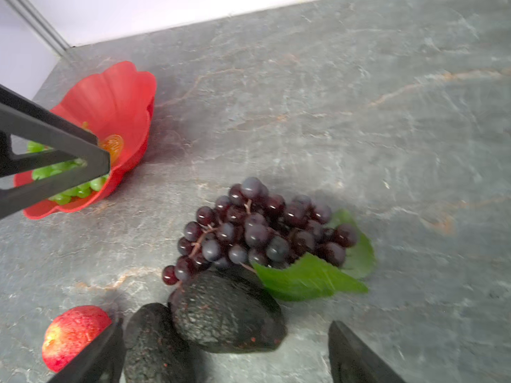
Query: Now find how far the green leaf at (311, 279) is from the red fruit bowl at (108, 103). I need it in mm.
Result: around 416 mm
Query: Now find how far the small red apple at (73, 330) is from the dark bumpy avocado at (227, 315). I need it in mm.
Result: around 154 mm
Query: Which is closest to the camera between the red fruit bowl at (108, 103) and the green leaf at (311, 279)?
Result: the green leaf
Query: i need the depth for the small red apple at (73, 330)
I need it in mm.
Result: around 217 mm
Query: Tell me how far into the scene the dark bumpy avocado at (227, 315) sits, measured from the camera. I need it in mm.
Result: around 169 mm
